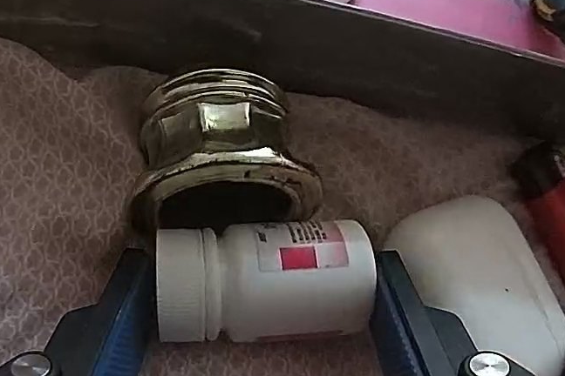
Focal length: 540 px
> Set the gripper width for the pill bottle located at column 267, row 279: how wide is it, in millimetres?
Around 25mm across.
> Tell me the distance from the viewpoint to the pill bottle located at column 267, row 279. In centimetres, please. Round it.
Roughly 10cm from the viewpoint.
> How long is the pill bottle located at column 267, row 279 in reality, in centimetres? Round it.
I'd guess 4cm.
